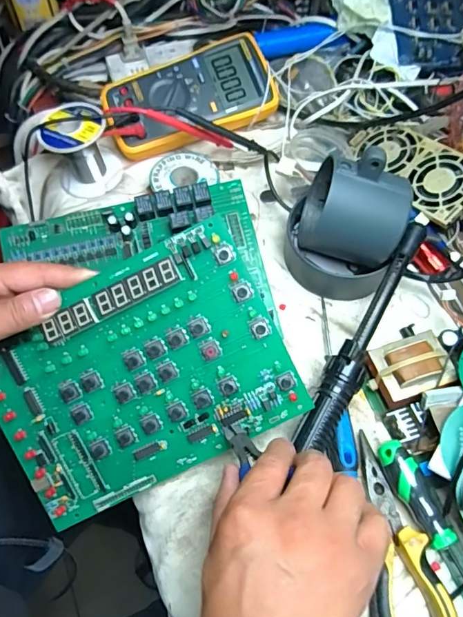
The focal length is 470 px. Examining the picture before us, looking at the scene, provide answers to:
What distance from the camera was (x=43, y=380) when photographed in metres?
0.351

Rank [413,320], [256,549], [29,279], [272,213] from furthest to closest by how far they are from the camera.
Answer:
1. [272,213]
2. [413,320]
3. [29,279]
4. [256,549]

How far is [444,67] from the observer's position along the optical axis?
0.508 meters

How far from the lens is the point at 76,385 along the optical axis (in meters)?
0.349

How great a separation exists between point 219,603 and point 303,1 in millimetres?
668

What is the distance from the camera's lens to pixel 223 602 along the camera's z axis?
22.6 cm

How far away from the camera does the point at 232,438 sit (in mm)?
332

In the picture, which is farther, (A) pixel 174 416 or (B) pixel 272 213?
(B) pixel 272 213

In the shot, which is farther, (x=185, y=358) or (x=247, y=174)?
(x=247, y=174)

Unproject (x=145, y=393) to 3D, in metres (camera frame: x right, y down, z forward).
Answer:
(-0.064, 0.065, 0.349)

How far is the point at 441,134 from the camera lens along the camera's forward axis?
0.478 metres

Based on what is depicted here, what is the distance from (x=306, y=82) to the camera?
1.875 feet

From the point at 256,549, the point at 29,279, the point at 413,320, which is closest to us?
the point at 256,549

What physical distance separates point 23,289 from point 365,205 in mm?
269

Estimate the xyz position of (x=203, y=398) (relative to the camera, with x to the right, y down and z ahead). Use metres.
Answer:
(-0.021, 0.068, 0.349)

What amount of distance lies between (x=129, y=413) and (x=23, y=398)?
0.080 meters

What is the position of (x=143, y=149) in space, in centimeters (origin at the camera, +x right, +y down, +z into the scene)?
(-9.3, -16.5, 50.7)

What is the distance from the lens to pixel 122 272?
34.6 centimetres

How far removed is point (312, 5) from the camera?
61.7cm

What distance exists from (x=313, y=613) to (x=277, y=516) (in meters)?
0.046

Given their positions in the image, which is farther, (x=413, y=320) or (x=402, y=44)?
(x=402, y=44)

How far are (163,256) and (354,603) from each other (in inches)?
9.63

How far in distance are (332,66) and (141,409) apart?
1.495ft
